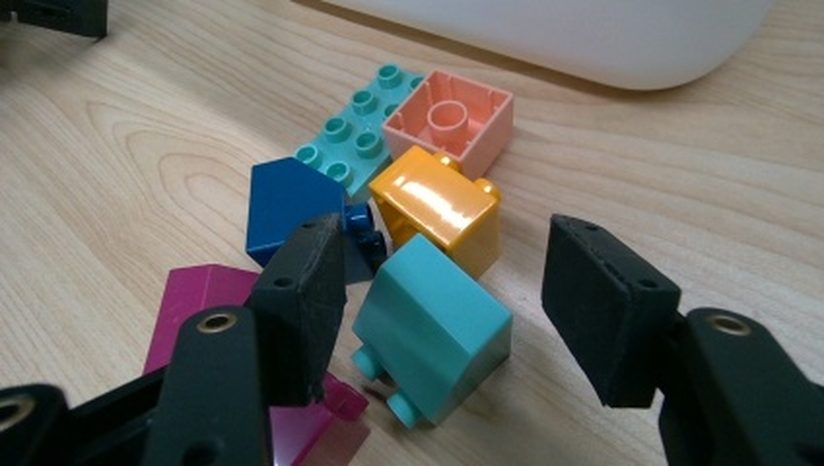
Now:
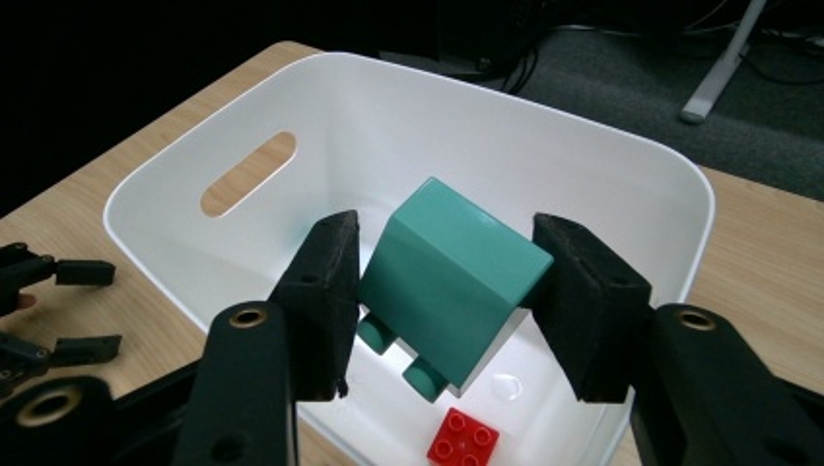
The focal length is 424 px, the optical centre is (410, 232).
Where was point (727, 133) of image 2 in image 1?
out of view
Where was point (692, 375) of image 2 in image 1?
on the gripper
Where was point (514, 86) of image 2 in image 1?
out of view
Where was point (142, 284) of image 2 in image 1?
out of view
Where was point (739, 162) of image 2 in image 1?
out of view
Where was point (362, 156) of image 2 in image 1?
out of view
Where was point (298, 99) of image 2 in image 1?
out of view
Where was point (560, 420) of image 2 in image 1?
out of view
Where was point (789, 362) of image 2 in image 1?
out of view
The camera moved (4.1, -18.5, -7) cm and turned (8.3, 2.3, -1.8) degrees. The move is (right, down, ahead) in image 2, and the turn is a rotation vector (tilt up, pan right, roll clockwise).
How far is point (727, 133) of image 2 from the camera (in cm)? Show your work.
Match in image 1: out of view, so can't triangulate
Depth ≈ 131.4 cm
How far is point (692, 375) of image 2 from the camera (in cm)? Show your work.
Match in image 1: it moves with the camera, so can't triangulate
Depth ≈ 5.6 cm
